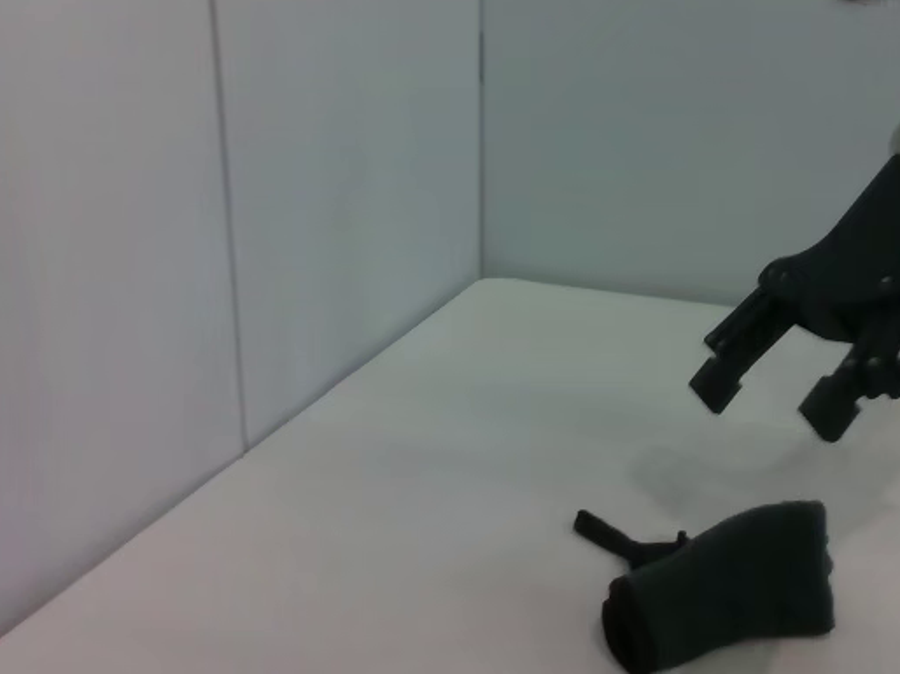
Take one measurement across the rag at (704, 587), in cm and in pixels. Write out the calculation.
True span ≈ 10.6 cm
Edges: (608, 593), (828, 581)
Span in pixels = √((828 - 608)² + (593 - 581)²) = 220 px
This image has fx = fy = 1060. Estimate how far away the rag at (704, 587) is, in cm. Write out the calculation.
Distance = focal length · true span / span in pixels = 1060 · 10.6 / 220 = 51.1 cm
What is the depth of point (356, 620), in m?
0.509
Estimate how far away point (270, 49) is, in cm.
63.5
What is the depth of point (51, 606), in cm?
51.4
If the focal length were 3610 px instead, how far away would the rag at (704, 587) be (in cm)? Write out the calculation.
Distance = focal length · true span / span in pixels = 3610 · 10.6 / 220 = 173.9 cm
